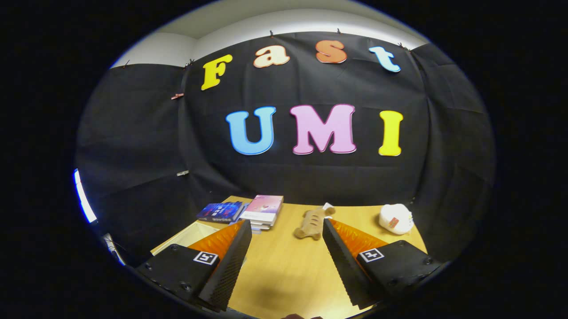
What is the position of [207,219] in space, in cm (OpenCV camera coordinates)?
(-43.5, 33.6, 64.7)

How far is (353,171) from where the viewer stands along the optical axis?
780 millimetres

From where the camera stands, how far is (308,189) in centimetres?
88.0

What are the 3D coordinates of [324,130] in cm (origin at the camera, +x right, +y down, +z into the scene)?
(19.5, -21.8, 75.8)

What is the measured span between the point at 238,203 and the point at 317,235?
0.475 metres

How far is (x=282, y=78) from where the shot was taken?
71.7 cm

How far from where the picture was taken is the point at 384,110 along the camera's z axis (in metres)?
0.638

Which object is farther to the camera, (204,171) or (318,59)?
(204,171)

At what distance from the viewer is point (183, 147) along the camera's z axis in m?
0.984

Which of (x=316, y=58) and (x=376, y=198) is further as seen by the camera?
(x=376, y=198)

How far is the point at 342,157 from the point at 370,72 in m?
0.635

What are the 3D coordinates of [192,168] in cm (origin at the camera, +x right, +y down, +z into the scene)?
(-81.8, 3.3, 105.3)

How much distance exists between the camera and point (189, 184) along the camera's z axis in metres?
1.046

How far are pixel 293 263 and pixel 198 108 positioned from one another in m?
1.280

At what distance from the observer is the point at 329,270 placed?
0.345 metres

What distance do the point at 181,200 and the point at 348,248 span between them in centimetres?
128.3

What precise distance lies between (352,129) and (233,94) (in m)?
0.789

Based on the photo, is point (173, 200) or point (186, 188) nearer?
point (173, 200)

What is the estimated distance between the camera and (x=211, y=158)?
3.336 feet

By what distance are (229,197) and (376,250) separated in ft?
3.605

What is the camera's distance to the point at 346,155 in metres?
0.765

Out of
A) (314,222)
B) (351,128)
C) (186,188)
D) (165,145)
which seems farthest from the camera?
(186,188)

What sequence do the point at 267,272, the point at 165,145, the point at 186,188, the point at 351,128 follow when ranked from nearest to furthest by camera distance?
the point at 267,272
the point at 351,128
the point at 165,145
the point at 186,188
